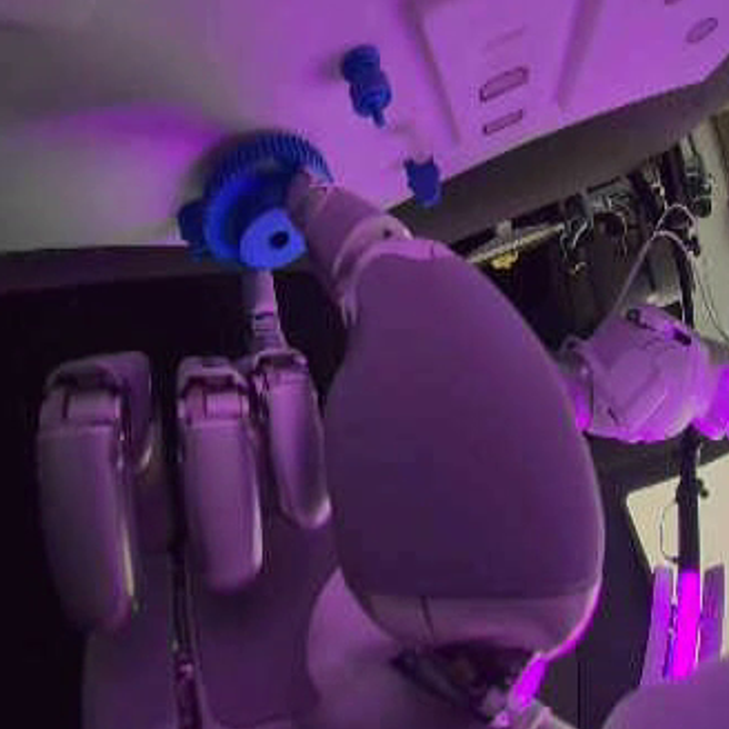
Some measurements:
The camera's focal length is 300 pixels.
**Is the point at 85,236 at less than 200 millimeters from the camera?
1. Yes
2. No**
1

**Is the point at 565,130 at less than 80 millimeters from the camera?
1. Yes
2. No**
2

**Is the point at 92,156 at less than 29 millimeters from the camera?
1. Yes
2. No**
2

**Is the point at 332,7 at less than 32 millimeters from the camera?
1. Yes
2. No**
2

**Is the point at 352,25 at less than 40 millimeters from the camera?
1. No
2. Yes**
1

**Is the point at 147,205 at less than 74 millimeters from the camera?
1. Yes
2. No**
2

